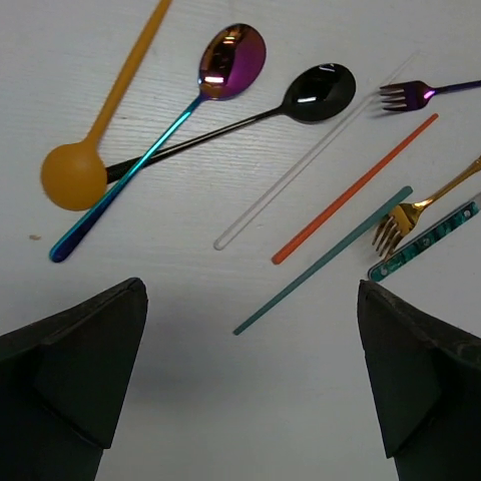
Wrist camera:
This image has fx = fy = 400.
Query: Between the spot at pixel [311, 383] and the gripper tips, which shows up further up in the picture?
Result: The gripper tips
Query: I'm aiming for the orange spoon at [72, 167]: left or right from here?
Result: Left
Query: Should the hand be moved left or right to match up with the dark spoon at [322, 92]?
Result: Right
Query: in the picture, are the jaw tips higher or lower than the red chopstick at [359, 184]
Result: Lower
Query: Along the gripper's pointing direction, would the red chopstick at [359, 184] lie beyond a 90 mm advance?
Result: Yes
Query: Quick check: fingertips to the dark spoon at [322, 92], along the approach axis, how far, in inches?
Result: 7.3 in
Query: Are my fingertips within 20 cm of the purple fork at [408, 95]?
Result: No
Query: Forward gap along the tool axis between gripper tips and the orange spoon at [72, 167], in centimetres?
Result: 11.8 cm
